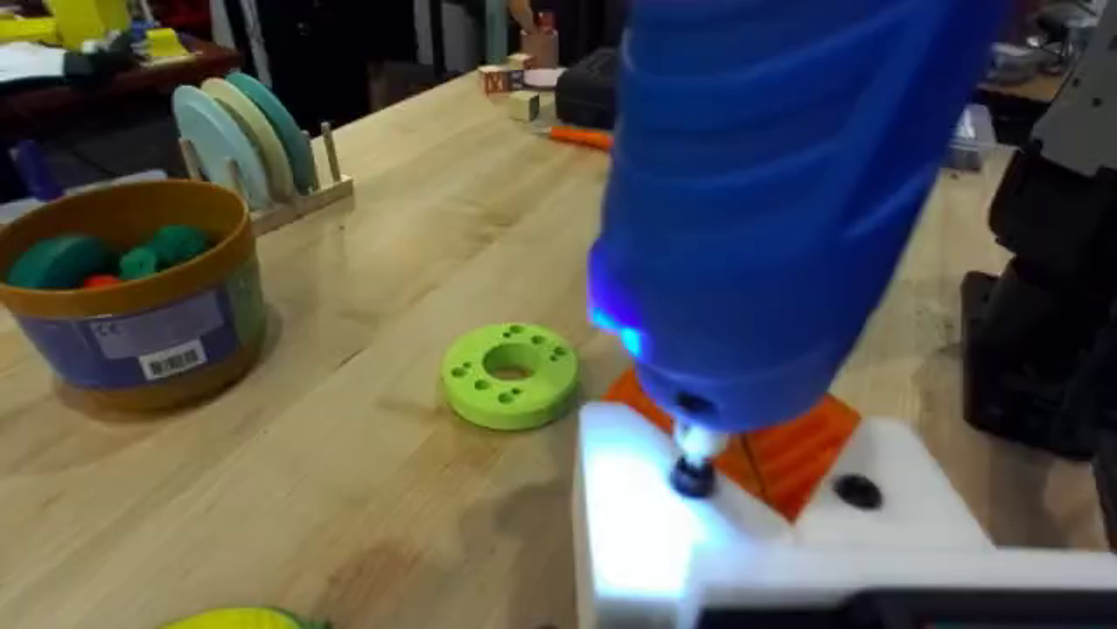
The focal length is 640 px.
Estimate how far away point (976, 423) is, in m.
0.402
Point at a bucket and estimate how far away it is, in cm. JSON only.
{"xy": [149, 341], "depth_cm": 35.7}
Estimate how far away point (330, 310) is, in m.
0.491
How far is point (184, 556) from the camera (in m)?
0.318
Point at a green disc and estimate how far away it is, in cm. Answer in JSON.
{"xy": [510, 364], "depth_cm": 43.0}
